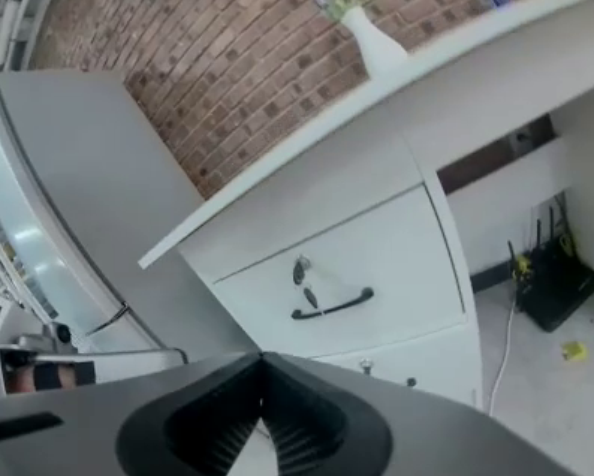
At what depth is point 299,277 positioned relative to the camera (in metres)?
0.260

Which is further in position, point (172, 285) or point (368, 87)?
point (172, 285)

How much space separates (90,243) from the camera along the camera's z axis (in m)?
0.396

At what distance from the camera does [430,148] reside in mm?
180

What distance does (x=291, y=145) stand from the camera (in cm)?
14.5

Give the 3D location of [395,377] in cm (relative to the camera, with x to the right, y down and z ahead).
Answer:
(16.1, 21.8, 31.6)

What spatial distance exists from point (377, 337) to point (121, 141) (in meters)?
0.861

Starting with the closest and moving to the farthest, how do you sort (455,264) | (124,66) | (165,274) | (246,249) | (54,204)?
(455,264) < (246,249) < (54,204) < (165,274) < (124,66)

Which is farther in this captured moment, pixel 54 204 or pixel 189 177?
pixel 189 177

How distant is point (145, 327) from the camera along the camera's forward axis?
1.449 ft

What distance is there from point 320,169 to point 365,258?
0.344 feet

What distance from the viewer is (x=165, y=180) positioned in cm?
68.6

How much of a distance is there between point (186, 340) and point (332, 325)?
43.2 centimetres

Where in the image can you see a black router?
[554, 285]

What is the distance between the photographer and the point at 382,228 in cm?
22.3

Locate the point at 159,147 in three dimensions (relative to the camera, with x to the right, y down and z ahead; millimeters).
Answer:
(-504, -345, 719)

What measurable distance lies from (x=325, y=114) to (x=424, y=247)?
0.547 ft

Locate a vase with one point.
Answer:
(367, 29)

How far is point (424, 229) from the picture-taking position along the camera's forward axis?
214 millimetres
